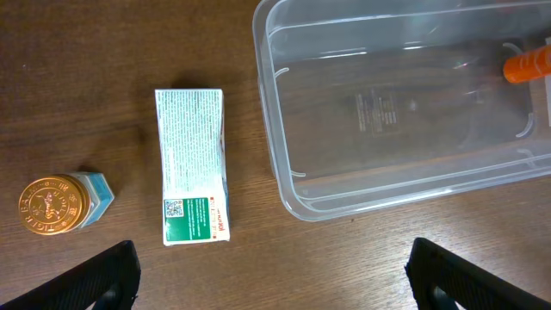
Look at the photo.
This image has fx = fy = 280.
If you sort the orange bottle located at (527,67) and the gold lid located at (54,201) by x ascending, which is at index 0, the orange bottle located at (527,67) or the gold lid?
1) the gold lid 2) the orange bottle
1

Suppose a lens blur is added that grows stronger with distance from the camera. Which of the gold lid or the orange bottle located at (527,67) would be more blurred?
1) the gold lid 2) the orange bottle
2

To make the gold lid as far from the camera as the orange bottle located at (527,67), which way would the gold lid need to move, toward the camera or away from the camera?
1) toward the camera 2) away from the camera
2

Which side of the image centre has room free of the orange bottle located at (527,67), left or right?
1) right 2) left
2

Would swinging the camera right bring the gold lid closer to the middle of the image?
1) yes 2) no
2

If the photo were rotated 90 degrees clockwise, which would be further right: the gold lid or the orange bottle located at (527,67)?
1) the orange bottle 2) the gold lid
1

